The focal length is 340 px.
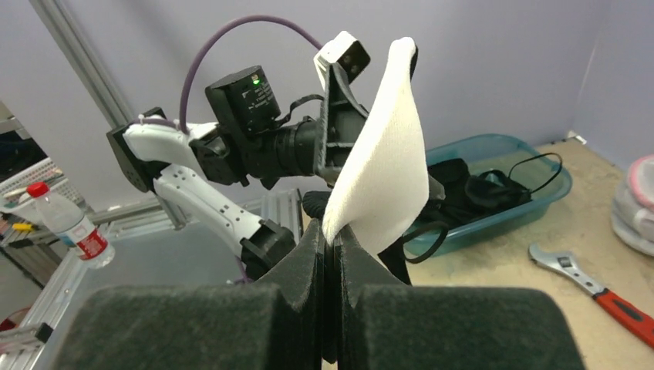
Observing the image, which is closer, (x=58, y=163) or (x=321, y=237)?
(x=321, y=237)

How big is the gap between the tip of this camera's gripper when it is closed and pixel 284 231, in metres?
0.420

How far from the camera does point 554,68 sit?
76.2 cm

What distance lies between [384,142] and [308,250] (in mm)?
47

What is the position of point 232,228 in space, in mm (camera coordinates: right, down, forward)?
(-163, 61, 541)

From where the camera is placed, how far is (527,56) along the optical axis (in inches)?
29.02

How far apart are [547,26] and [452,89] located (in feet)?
0.743

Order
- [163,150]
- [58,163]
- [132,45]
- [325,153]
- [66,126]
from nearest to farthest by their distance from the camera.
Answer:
1. [325,153]
2. [163,150]
3. [132,45]
4. [66,126]
5. [58,163]

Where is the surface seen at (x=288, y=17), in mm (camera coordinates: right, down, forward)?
(-84, -323, 621)

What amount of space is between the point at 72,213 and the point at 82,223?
3.0 centimetres

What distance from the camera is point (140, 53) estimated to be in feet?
2.049

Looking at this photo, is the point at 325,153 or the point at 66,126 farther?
the point at 66,126

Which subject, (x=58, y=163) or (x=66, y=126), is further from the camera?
(x=58, y=163)

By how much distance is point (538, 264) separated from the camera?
1.884 feet

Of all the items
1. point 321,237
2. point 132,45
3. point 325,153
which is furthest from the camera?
point 132,45

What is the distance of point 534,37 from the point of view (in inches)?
28.09

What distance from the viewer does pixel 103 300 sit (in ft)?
0.110

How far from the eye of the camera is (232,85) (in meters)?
0.319

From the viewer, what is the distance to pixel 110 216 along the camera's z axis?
98.1cm

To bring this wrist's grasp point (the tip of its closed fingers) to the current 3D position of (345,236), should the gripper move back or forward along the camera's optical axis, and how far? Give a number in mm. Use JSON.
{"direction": "back", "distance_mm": 32}

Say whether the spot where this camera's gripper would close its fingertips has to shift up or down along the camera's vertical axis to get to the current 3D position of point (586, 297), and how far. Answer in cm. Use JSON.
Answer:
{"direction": "down", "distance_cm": 15.3}

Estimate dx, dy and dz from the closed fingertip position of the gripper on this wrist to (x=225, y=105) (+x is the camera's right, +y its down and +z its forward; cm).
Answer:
(-10.5, -10.0, 18.2)

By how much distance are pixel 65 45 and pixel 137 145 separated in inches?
10.09

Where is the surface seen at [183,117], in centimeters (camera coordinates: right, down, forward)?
(-19.6, -9.5, 43.4)

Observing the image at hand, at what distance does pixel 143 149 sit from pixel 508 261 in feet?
2.093

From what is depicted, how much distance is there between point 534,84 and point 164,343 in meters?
0.934

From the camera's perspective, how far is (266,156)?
35.8 cm
